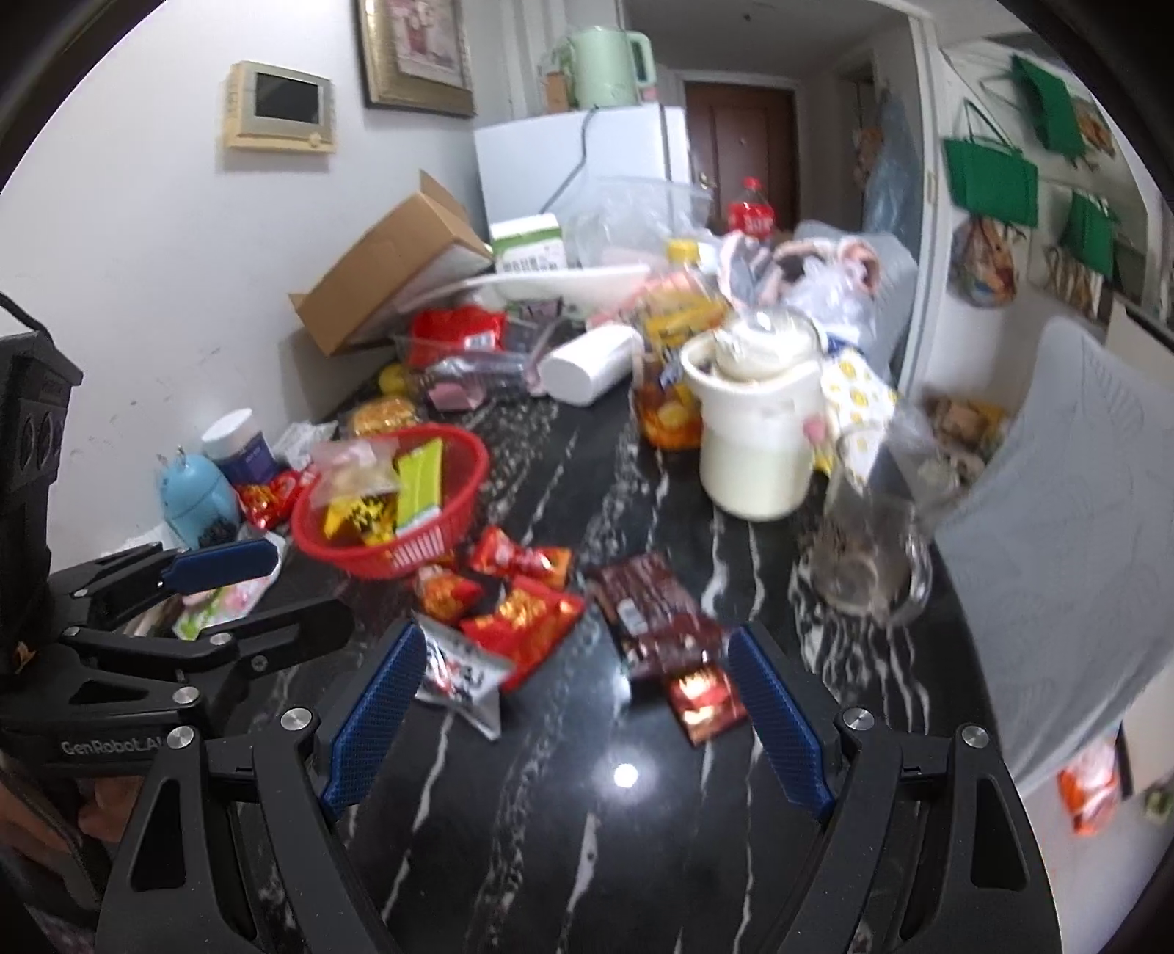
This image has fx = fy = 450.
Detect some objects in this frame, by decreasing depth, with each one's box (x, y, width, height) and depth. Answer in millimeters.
red snack packet: [408, 305, 99, 64], 575 mm
white paper roll: [539, 324, 103, 83], 499 mm
cardboard box: [290, 172, 202, 183], 452 mm
red snack packet: [237, 470, 76, 61], 404 mm
green snack packet: [395, 438, 48, 96], 400 mm
red plastic basket: [291, 424, 198, 155], 396 mm
red snack packet: [469, 526, 103, 64], 341 mm
red snack packet: [415, 566, 69, 59], 286 mm
red snack packet: [460, 575, 125, 116], 279 mm
glass pitcher: [811, 423, 147, 204], 230 mm
red snack packet: [664, 665, 84, 81], 230 mm

